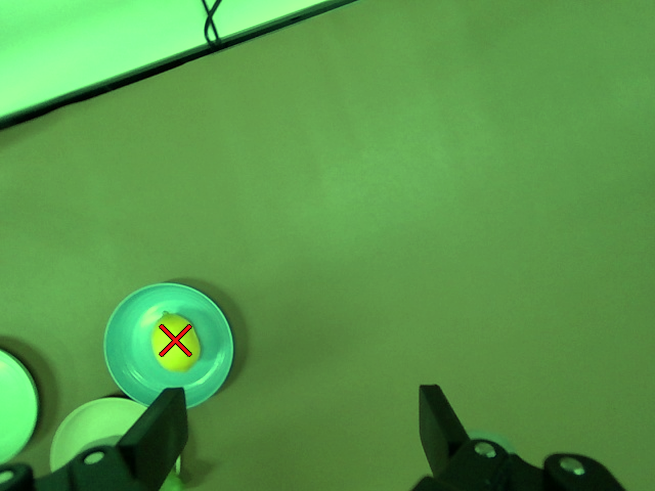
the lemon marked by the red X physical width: 65 mm
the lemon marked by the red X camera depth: 563 mm
